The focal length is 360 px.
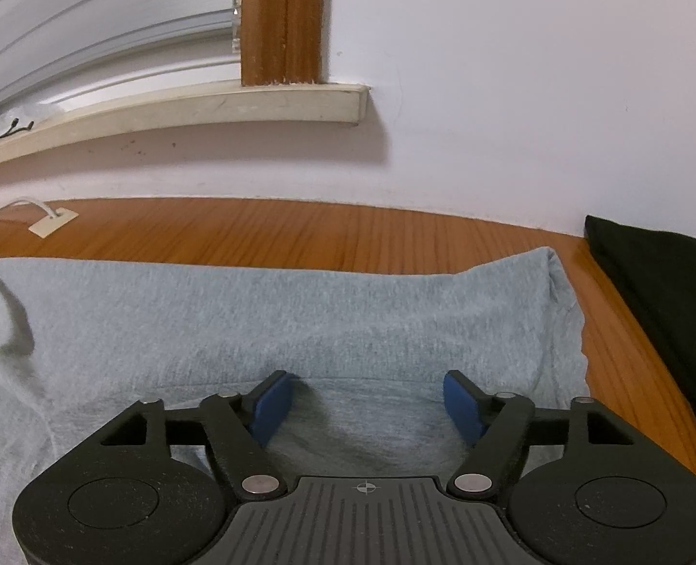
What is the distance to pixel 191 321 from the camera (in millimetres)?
191

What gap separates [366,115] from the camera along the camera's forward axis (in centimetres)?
29.3

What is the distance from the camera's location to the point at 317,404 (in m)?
0.151

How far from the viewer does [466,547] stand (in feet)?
0.130

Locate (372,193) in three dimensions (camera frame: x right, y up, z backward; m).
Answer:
(0.022, 0.084, -0.334)

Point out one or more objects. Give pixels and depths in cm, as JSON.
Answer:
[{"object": "dark garment", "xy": [674, 298], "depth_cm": 21.2}]

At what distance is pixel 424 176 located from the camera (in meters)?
0.319

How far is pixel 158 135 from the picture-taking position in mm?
320

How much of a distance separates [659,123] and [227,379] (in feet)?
1.421

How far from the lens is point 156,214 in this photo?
0.326 m

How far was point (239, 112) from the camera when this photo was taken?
0.267m

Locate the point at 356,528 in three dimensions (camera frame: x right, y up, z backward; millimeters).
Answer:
(1, -37, -46)

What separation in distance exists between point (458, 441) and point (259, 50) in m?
0.312

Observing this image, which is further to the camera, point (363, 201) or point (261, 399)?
point (363, 201)

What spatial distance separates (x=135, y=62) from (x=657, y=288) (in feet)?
2.058

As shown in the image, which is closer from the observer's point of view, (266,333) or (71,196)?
(266,333)

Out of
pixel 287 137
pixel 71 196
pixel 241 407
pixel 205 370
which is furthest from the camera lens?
pixel 71 196

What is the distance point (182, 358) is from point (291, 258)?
12.0 centimetres
